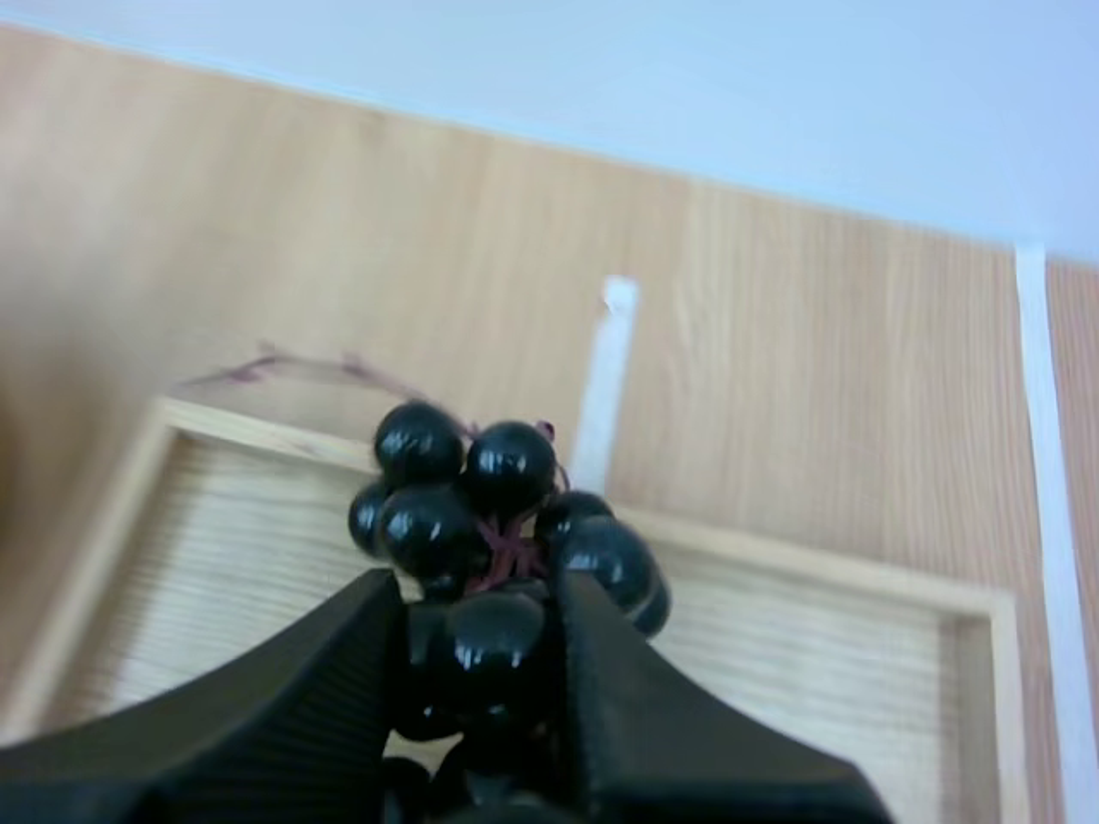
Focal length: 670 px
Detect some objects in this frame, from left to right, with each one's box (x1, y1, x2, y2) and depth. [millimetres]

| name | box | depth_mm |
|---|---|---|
| wooden tray | [0, 400, 1030, 824] | 196 |
| white tape strip | [568, 276, 639, 493] | 235 |
| white tape strip | [1017, 245, 1099, 824] | 210 |

